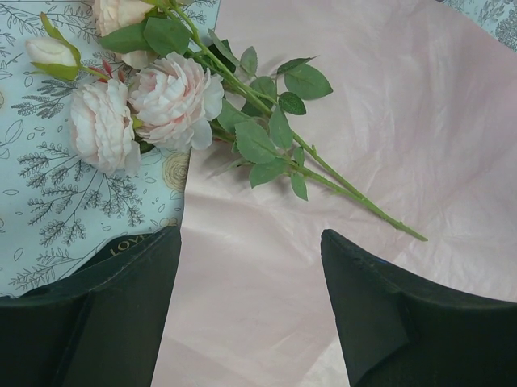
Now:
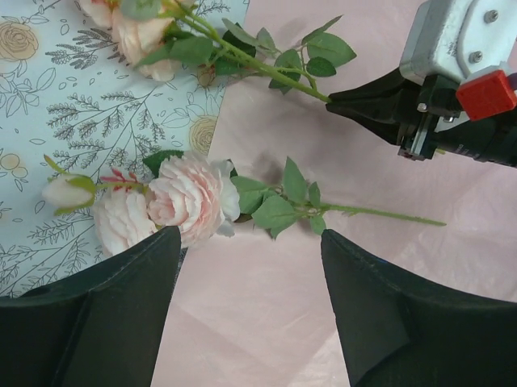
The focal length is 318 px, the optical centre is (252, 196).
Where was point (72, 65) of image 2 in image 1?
[39, 115]
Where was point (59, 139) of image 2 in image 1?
[32, 188]
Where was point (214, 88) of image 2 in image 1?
hidden
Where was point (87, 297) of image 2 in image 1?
on the gripper
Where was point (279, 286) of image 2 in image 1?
[266, 308]
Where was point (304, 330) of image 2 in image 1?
[294, 349]
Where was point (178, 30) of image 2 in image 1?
moved
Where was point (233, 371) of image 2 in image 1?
out of view
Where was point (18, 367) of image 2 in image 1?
on the gripper
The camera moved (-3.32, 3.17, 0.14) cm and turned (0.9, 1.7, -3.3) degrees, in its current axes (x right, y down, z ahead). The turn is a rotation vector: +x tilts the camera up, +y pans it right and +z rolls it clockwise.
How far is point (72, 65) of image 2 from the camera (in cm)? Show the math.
Match in image 1: (39, 115)
Lens distortion: small
Without the rotation = (39, 115) rotated by (-0.9, -1.7, 3.3) degrees = (31, 106)
Shift in x = 31 - 72 = -41 px
Pixels from centre = 31 - 252 = -221 px
Depth = (focal length * move right - pixels from centre * move ahead) / shift = (318 * (-3.32) - (-221) * 0.14) / (-41) = (-1055.76 - (-30.94)) / (-41) = -1024.82 / (-41) = 25.0 cm
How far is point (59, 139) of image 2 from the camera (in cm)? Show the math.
Match in image 1: (32, 188)
Lens distortion: small
Without the rotation = (32, 188) rotated by (-0.9, -1.7, 3.3) degrees = (19, 180)
Shift in y = 180 - 139 = 41 px
Pixels from centre = 180 - 196 = -16 px
Depth = (focal length * move down - pixels from centre * move ahead) / shift = (318 * 3.17 - (-16) * 0.14) / 41 = (1008.06 - (-2.24)) / 41 = 1010.3 / 41 = 24.6 cm
